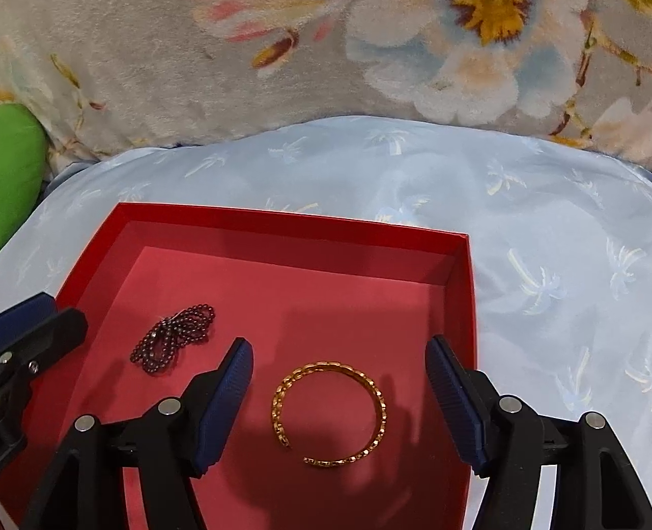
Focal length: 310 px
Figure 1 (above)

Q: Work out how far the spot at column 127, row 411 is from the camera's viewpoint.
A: Estimated at 15.1 centimeters.
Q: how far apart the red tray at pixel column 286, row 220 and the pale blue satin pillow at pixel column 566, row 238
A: approx 19.0 centimeters
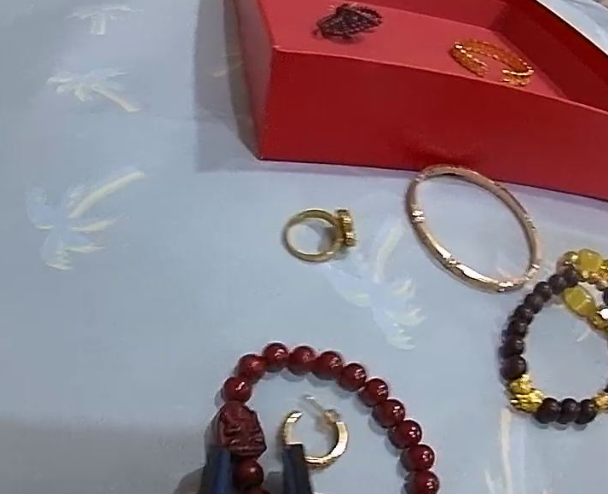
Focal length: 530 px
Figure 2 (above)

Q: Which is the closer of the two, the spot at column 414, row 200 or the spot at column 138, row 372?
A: The closer one is the spot at column 138, row 372.
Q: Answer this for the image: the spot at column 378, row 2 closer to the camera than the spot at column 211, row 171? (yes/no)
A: no
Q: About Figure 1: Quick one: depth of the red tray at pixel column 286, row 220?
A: Around 17.8 centimeters.
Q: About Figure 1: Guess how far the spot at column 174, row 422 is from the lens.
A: The camera is 6.8 centimeters from the spot at column 174, row 422.
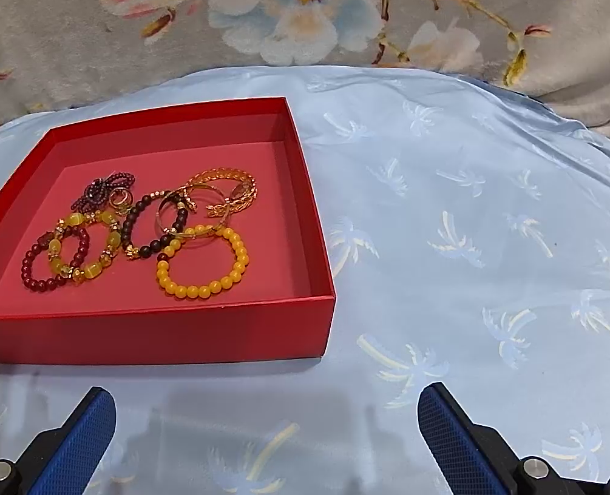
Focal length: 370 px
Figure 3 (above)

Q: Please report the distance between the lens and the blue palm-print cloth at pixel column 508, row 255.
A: It's roughly 25.9 centimeters from the lens.
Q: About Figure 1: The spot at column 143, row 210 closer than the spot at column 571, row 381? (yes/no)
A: no
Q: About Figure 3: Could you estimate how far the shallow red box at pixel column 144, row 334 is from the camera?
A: It's 15.8 centimeters away.
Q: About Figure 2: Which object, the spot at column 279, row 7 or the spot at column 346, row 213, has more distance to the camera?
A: I think the spot at column 279, row 7.
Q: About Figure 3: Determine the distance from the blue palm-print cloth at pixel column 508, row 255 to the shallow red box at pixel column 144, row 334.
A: Looks like 25.4 centimeters.
